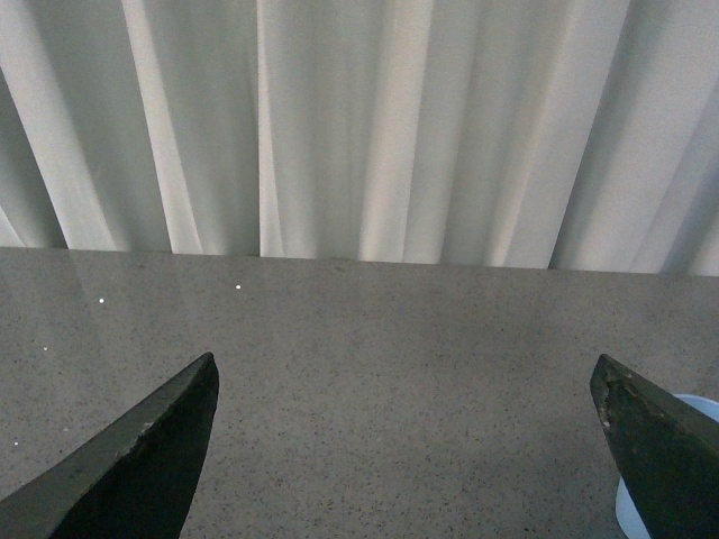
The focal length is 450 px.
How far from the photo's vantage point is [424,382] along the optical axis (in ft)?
1.53

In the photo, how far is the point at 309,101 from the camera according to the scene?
0.55 meters

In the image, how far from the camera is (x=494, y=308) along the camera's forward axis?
0.59m

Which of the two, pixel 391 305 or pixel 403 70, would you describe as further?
pixel 391 305

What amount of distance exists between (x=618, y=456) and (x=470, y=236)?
24.09 inches

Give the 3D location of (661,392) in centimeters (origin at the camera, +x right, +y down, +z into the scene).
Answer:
(5.8, 2.2, 8.5)

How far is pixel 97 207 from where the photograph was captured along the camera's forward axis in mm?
632

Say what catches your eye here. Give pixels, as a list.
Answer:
- blue cup (626,501)

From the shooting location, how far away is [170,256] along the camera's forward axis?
0.68 m

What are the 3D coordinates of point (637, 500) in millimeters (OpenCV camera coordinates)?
(54, 43, 85)

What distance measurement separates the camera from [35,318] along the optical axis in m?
0.54

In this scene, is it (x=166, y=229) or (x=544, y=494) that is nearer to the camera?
(x=544, y=494)

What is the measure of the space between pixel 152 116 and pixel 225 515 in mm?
456

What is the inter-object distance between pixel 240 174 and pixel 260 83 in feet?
0.52

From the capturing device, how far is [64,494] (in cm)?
6.0

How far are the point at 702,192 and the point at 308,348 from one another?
578mm

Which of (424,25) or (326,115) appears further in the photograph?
(326,115)

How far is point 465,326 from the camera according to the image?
550 mm
